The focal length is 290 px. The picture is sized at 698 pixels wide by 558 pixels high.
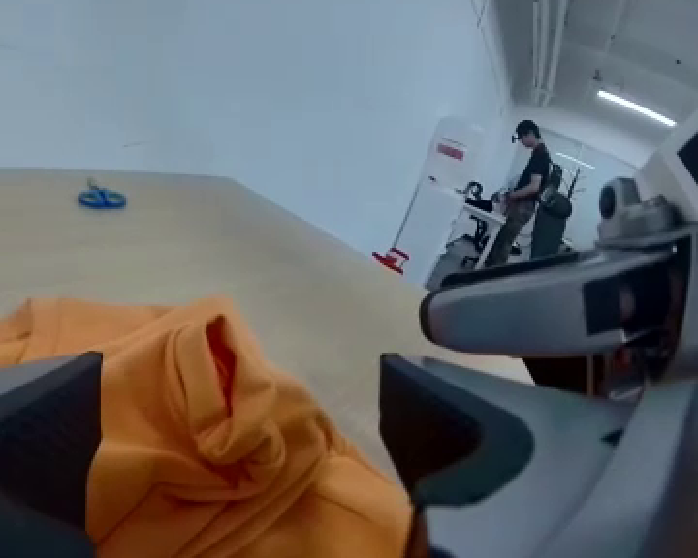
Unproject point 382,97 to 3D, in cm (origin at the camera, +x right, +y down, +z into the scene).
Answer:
(18.4, -74.6, 113.3)

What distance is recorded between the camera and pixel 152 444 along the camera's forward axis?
0.12 meters

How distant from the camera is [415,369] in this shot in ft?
0.34

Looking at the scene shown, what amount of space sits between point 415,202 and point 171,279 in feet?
6.41

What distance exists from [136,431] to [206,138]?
25.52 inches

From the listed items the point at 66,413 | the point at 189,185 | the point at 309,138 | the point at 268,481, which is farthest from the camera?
the point at 309,138

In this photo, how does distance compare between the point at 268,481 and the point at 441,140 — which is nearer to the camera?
the point at 268,481

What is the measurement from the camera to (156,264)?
26.1 centimetres

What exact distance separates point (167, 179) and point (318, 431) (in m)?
0.57

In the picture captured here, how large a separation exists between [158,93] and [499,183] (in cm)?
514.3

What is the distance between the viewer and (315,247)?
48.1cm

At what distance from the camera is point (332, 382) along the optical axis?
240 mm

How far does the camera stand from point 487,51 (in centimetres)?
217.0

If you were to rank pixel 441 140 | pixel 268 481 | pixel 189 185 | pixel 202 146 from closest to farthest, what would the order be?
pixel 268 481
pixel 189 185
pixel 202 146
pixel 441 140

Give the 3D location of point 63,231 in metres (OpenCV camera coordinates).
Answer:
(-0.310, -0.040, 0.220)

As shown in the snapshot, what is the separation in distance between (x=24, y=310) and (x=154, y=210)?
28.3cm

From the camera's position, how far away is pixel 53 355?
118mm

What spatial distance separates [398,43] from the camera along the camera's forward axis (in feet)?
3.40

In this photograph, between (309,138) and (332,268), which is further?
(309,138)

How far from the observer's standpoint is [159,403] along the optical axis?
0.13 metres

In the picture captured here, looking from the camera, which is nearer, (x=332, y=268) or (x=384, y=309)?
(x=384, y=309)

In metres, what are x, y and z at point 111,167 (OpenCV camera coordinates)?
(-0.457, -0.211, 0.418)

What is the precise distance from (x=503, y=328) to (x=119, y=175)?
1.984ft
